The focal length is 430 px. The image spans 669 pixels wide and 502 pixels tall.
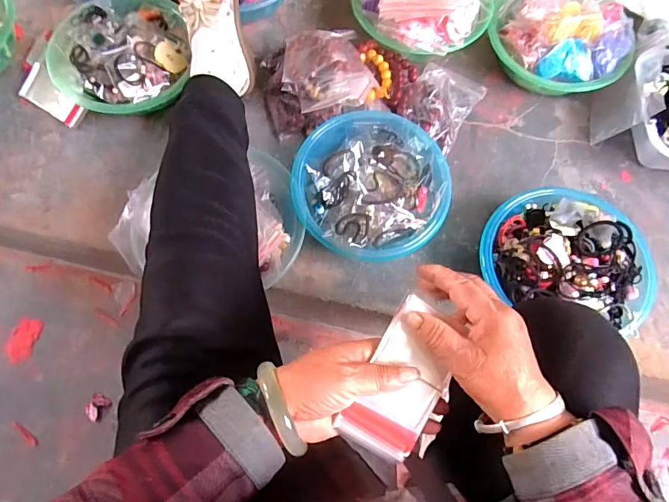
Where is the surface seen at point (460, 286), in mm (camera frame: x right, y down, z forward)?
(97, 27, 330)

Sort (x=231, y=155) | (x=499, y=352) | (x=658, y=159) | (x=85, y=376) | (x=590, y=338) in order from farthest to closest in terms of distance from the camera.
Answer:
(x=85, y=376), (x=658, y=159), (x=231, y=155), (x=590, y=338), (x=499, y=352)

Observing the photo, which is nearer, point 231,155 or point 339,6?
point 231,155

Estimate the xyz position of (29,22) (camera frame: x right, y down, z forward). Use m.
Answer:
(-0.560, -0.420, 0.781)

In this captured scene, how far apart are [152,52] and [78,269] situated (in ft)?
1.421

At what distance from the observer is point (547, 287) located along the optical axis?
1.831 feet

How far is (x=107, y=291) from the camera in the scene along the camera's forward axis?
0.810 metres

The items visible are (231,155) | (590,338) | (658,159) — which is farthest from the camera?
(658,159)

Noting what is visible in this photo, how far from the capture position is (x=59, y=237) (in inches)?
26.31

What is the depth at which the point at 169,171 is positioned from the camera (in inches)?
21.29

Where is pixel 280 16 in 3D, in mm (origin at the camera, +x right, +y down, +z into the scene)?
(-103, -446, 810)

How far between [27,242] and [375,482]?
647 mm

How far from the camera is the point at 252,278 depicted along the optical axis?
1.630 ft

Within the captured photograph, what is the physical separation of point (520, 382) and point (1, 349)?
88.8 centimetres

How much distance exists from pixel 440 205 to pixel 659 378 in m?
0.396

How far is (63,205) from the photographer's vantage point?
67.5cm

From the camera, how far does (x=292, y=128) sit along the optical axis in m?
0.709

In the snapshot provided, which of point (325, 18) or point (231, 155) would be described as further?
point (325, 18)

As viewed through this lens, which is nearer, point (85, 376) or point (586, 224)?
point (586, 224)

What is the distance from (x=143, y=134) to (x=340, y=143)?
33.5 centimetres

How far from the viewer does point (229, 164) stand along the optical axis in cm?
53.7

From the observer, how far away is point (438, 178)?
1.974ft

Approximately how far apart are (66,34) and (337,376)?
0.716 m
